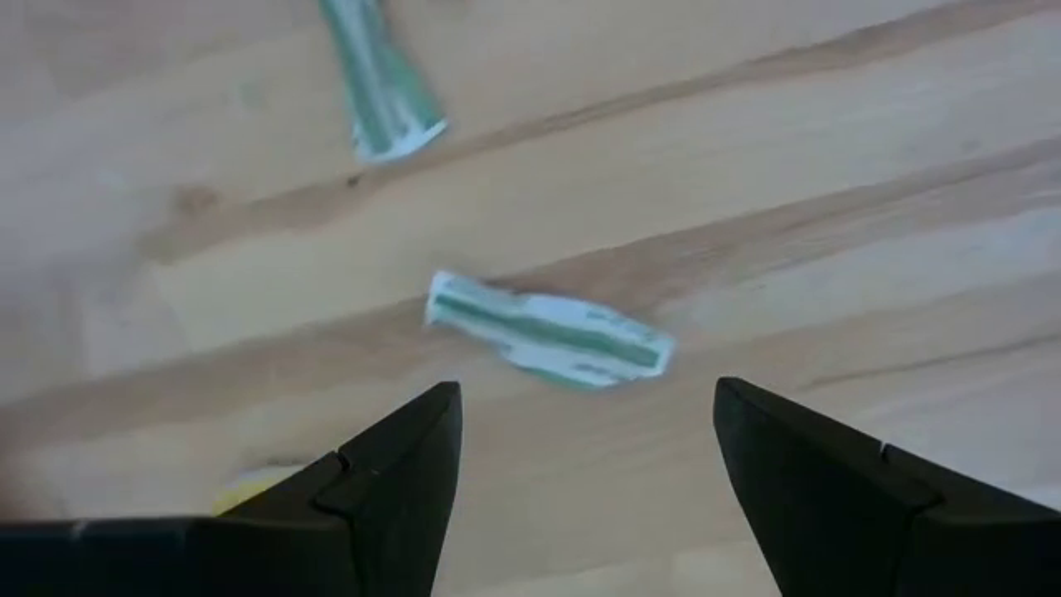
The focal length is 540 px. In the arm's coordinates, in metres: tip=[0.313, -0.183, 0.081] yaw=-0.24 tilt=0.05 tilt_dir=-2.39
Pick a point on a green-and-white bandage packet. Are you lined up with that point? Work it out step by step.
Green-and-white bandage packet: pixel (566, 339)
Where the gripper would land: (571, 263)
Error right in the image: about -0.002 m
Error up in the image: about -0.026 m
Image right, in the arm's axes = (cos(yaw), sin(yaw)) = (cos(-0.24), sin(-0.24)) = (0.971, -0.238)
Image up, in the arm's axes = (-sin(yaw), cos(yaw)) = (0.238, 0.971)
Move = error right * image right + error up * image up = -0.002 * (0.971, -0.238) + (-0.026) * (0.238, 0.971) = (-0.008, -0.025) m
Target = tip + move = (0.313, -0.183) + (-0.008, -0.025) = (0.305, -0.208) m
Distance to move = sqrt((-0.008)^2 + (-0.025)^2) = 0.026 m
Lined up (within 0.02 m)? 0.026 >= 0.02, so no
